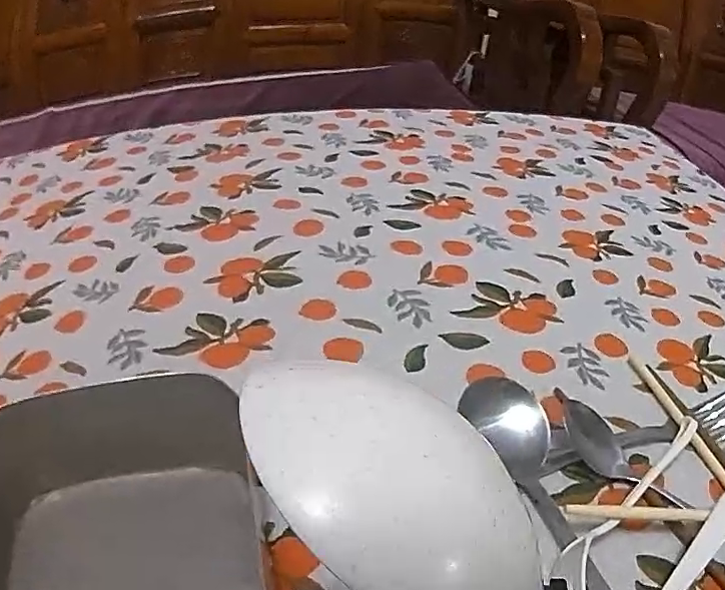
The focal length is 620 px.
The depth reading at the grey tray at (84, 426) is 24 cm.
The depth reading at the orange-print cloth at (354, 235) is 43 cm.
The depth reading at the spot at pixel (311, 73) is 117 cm.
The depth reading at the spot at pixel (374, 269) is 40 cm.
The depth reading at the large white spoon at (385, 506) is 10 cm.
